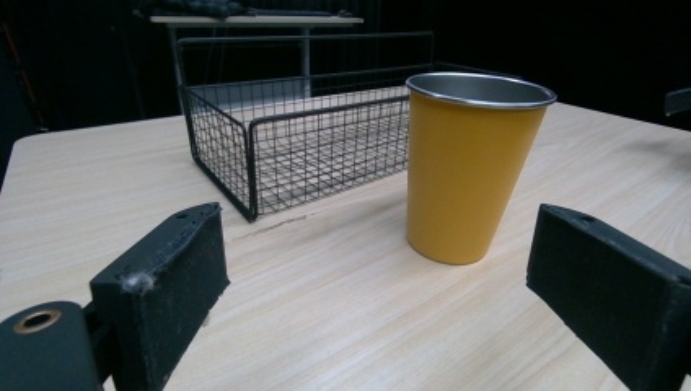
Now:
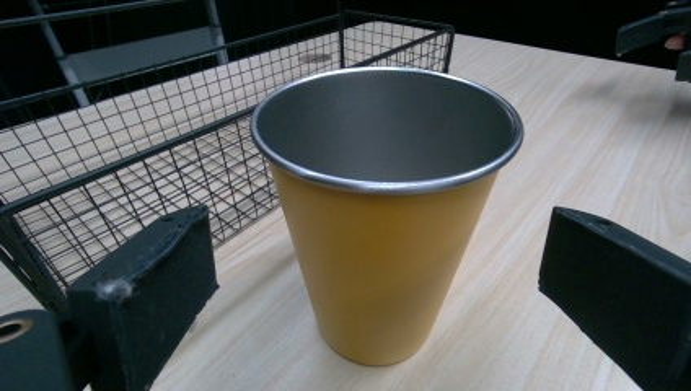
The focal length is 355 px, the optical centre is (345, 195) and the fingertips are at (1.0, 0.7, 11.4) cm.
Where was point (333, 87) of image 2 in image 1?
[444, 82]
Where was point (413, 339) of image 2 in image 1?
[471, 252]
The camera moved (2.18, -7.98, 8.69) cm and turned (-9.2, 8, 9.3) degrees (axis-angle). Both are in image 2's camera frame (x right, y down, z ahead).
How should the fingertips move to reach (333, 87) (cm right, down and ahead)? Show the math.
In image 1: (444, 82)
Lens distortion: small
With the camera's turn undone = (444, 82) rotated by (9.2, -8, -9.3) degrees = (372, 8)
Disparity in y = 8 - 87 = -79 px
Pixels from centre = 8 - 195 = -187 px
Depth = (focal length * move down - pixels from centre * move ahead) / disparity = (355 * (-7.98) - (-187) * 8.69) / (-79) = (-2832.9 - (-1625.03)) / (-79) = -1207.87 / (-79) = 15.3 cm
Right of the camera = (x - centre x) * depth / focal length = (333 - 345) * 15.3 / 355 = -0.5 cm
Down from the camera = (y - centre y) * depth / focal length = (87 - 195) * 15.3 / 355 = -4.7 cm
Offset = (right, down, depth) - fingertips = (-0.5, -4.7, 15.3) - (1.0, 0.7, 11.4) = (-1.5, -5.4, 3.9) cm
If I closed now, would that point be between the fingertips? no
